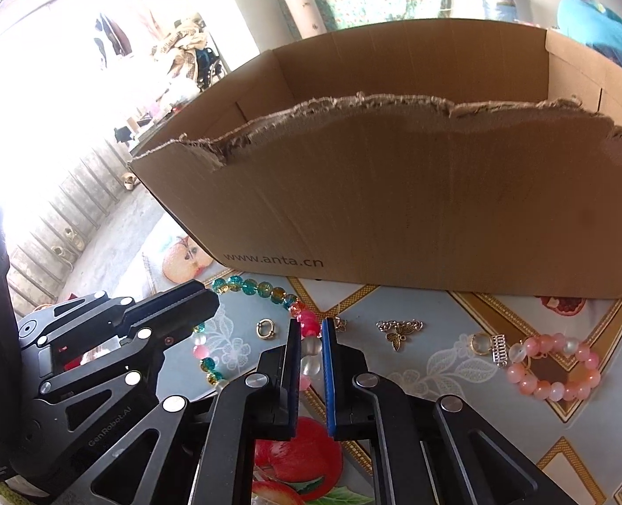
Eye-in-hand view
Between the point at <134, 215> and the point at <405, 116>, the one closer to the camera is the point at <405, 116>.
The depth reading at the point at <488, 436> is 1.9 inches.
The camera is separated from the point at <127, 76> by 65.6 inches.
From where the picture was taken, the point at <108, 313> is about 5.0 inches away.
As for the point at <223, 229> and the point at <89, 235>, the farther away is the point at <89, 235>.
